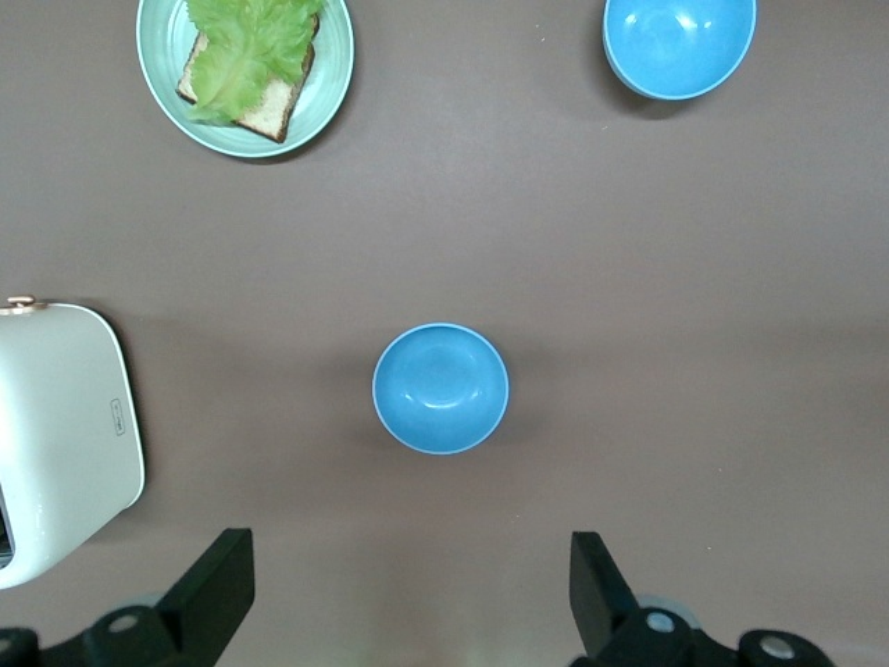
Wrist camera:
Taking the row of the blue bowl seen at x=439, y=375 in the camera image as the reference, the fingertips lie below it.
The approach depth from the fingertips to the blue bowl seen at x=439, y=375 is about 413 mm.
